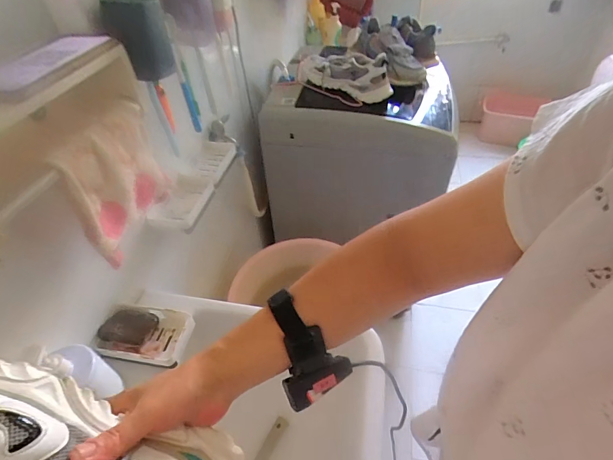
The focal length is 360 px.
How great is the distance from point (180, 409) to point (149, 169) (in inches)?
13.43

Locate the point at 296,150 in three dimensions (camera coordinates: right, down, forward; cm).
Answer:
(-3.6, -28.3, 125.7)

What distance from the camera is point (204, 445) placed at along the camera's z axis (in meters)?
0.328

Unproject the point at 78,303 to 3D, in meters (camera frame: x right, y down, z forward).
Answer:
(-0.412, 0.133, 0.648)

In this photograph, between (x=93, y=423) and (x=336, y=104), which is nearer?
(x=93, y=423)

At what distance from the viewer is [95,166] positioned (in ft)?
1.359

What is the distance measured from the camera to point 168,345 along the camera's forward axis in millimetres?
581

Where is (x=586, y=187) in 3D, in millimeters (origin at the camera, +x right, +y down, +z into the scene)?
(164, -25, 207)

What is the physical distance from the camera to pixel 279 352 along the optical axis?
339 millimetres

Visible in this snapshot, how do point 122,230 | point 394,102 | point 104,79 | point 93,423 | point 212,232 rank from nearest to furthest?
point 93,423 → point 104,79 → point 122,230 → point 394,102 → point 212,232

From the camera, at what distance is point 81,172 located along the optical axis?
398 mm

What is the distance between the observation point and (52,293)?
0.618 meters

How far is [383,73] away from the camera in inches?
34.83

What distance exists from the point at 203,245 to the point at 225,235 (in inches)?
3.14

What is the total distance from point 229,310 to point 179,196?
260 mm

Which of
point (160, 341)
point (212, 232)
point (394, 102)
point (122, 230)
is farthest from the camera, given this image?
point (212, 232)

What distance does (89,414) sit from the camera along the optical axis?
291 mm

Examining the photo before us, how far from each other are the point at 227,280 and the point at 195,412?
100.1cm

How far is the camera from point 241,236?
1230mm

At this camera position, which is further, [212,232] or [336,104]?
[212,232]

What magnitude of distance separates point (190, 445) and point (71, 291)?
0.446 m

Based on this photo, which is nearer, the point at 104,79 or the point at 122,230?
the point at 104,79

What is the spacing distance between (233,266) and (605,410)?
3.810 feet
